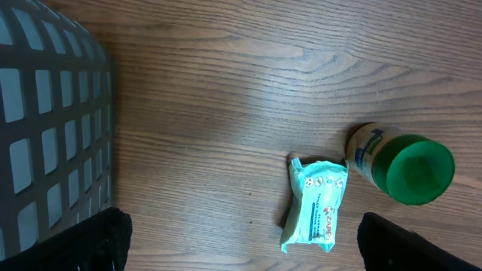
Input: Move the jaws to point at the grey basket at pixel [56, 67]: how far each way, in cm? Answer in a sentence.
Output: Correction is 11.0 cm left and 4.6 cm up.
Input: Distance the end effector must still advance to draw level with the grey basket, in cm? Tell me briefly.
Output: 7.7 cm in the pointing direction.
